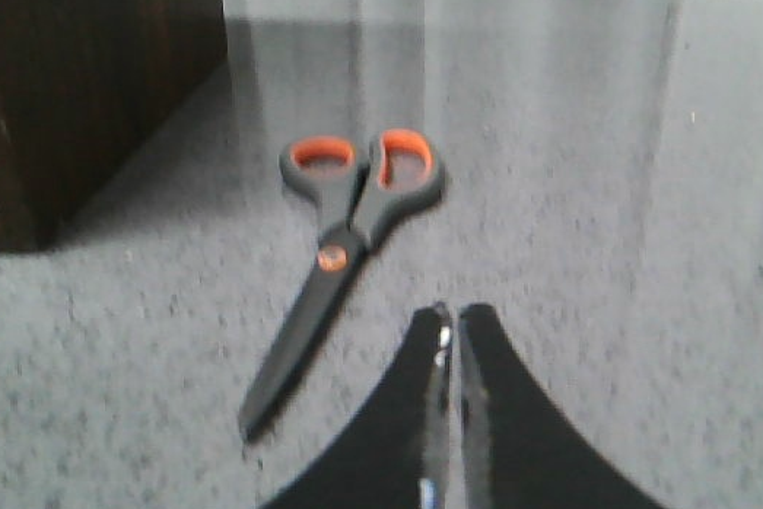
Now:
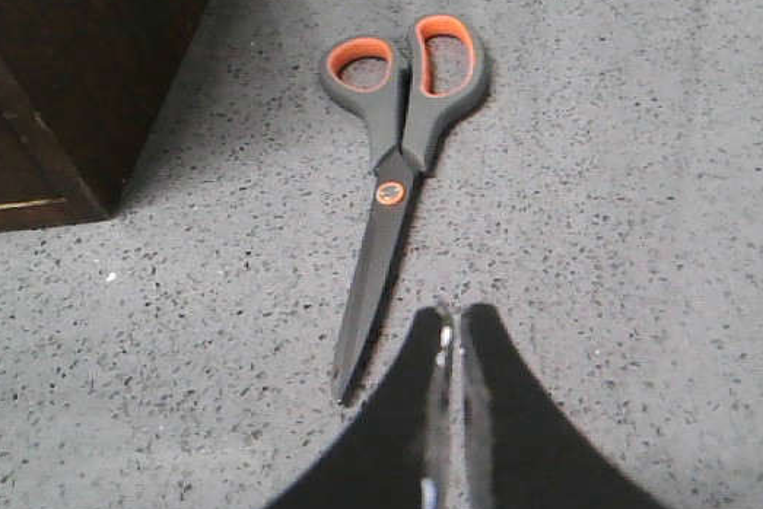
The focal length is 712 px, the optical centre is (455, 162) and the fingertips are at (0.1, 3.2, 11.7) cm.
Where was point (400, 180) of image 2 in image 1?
[344, 251]
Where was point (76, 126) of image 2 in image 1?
[34, 148]
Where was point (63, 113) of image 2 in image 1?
[28, 130]
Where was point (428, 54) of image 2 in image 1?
[387, 158]
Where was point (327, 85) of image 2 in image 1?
[286, 170]
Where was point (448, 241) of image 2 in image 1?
[382, 310]
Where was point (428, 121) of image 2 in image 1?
[380, 208]
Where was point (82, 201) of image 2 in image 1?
[15, 229]
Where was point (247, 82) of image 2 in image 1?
[207, 163]
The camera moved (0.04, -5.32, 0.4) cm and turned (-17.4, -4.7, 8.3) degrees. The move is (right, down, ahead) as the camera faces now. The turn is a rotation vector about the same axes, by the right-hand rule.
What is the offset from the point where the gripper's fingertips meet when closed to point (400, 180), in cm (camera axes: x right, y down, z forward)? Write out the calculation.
Same point in image 1: (344, 251)
Lens distortion: small
Corrected for the turn = (344, 251) rotated by (17.4, 4.7, -8.3) degrees = (401, 45)
Shift in y = 45 - 180 = -135 px
Pixels from centre = 45 - 162 = -117 px
Depth = (focal length * move down - pixels from centre * move ahead) / shift = (712 * (-5.32) - (-117) * 0.4) / (-135) = (-3787.84 - (-46.8)) / (-135) = -3741.04 / (-135) = 27.7 cm
Right of the camera = (x - centre x) * depth / focal length = (400 - 455) * 27.7 / 712 = -2.1 cm
Down from the camera = (y - centre y) * depth / focal length = (180 - 162) * 27.7 / 712 = 0.7 cm
From the fingertips = (right, down, depth) - fingertips = (-2.1, 0.7, 27.7) - (0.1, 3.2, 11.7) = (-2.2, -2.5, 16.0) cm
Between the fingers? no
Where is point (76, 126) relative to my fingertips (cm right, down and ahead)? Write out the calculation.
Same point in image 1: (34, 148)
Lens distortion: small
Corrected for the turn = (34, 148) rotated by (17.4, 4.7, -8.3) degrees = (81, -12)
Shift in y = -12 - 126 = -138 px
Pixels from centre = -12 - 162 = -174 px
Depth = (focal length * move down - pixels from centre * move ahead) / shift = (712 * (-5.32) - (-174) * 0.4) / (-138) = (-3787.84 - (-69.6)) / (-138) = -3718.24 / (-138) = 26.9 cm
Right of the camera ≈ -14.1 cm
Down from the camera ≈ -1.4 cm
From the fingertips = (right, down, depth) - fingertips = (-14.1, -1.4, 26.9) - (0.1, 3.2, 11.7) = (-14.2, -4.6, 15.2) cm
Between the fingers? no
